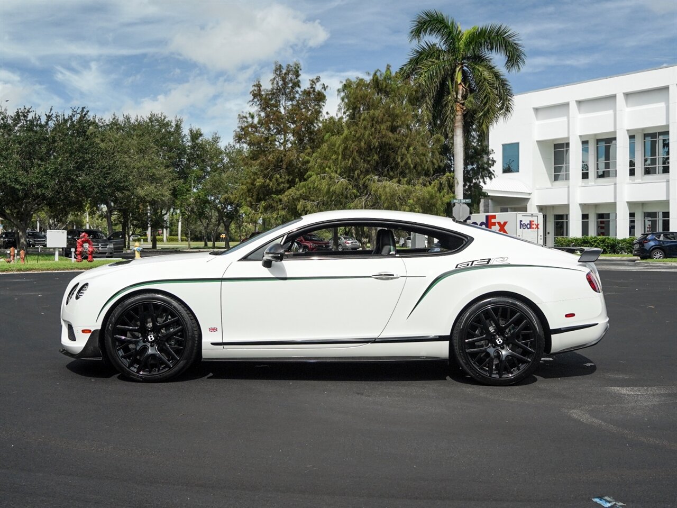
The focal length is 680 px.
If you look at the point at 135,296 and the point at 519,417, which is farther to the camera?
the point at 135,296

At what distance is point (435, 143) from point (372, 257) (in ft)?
89.1

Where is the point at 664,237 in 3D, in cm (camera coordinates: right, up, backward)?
(1681, 83, -3512)

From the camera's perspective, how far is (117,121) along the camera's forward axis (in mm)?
57219

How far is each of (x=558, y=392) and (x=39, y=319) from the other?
7.98 meters

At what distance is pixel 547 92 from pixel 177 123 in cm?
3233

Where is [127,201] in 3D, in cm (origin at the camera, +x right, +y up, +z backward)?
(-1635, 403, -5272)

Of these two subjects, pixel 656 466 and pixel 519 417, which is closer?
pixel 656 466

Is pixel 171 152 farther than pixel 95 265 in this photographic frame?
Yes

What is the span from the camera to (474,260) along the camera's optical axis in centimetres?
607

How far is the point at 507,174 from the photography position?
5103cm

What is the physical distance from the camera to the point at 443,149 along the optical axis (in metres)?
37.0

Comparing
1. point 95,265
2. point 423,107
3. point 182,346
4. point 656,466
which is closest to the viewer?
point 656,466

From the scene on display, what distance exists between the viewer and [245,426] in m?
4.86

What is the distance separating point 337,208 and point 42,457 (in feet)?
86.2

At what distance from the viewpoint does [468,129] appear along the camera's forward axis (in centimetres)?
3612

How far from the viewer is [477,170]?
131 ft

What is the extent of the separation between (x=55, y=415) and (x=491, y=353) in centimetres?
357

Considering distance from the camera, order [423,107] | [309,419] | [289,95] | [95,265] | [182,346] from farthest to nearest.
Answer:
[289,95]
[423,107]
[95,265]
[182,346]
[309,419]

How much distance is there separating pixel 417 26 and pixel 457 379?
27.4 meters

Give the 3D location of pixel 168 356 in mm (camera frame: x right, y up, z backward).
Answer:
(-1504, -910, -6027)

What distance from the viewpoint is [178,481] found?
379 cm

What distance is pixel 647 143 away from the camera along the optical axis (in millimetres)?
45188
